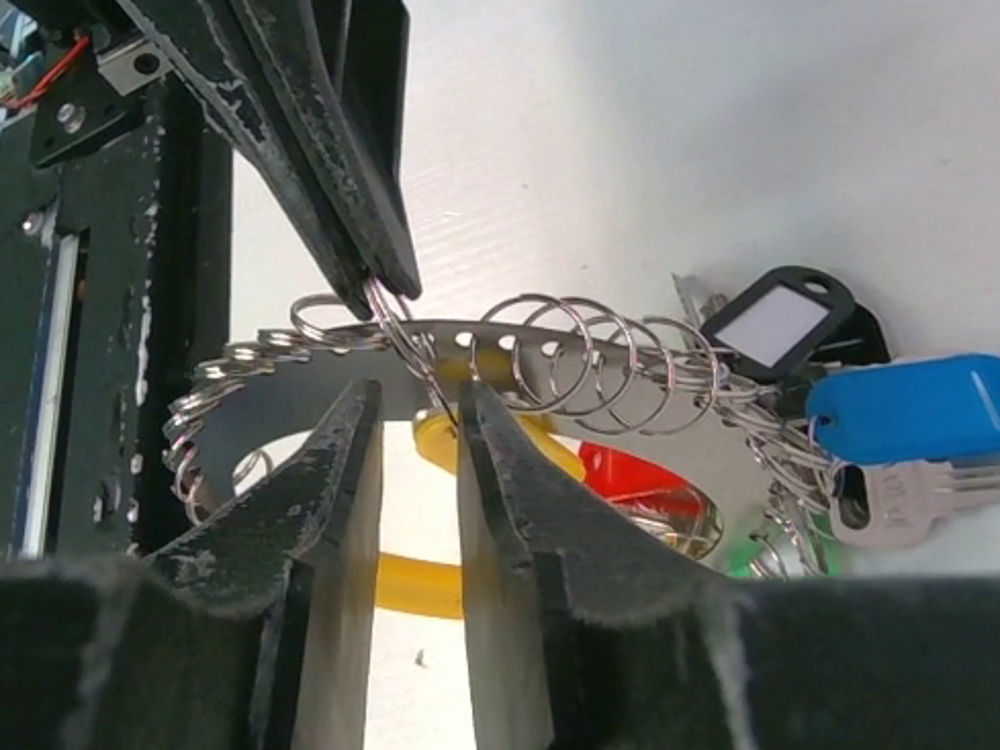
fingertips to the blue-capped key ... 0.112 m
